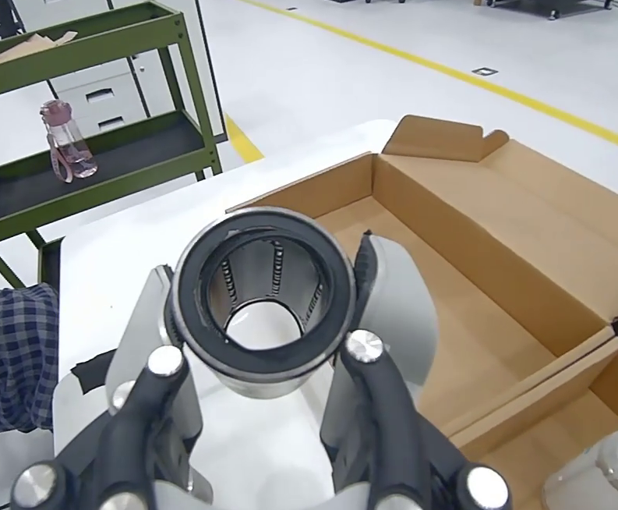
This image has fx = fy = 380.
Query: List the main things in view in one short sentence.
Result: A gripper holding a metal cylinder, an open cardboard box, a white table, a green cart and a pink bottle are in view.
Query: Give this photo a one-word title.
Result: Gripping
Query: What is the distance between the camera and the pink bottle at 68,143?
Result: 98.6 centimetres
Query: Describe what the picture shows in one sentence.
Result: A two-fingered gripper holds a hollow metal cylinder with a black rim above a white table, beside an open cardboard box, with a green cart in the background.
